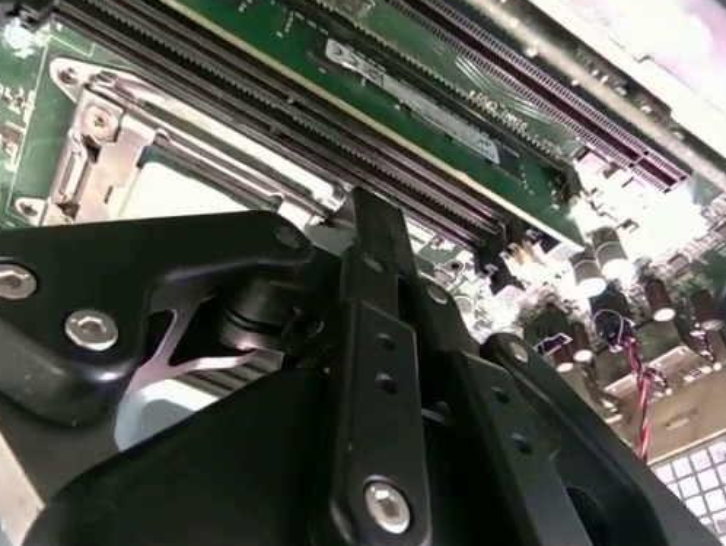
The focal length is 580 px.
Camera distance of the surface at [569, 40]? 6.9 cm
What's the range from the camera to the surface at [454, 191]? 16.2 cm
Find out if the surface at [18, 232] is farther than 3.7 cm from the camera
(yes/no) Yes
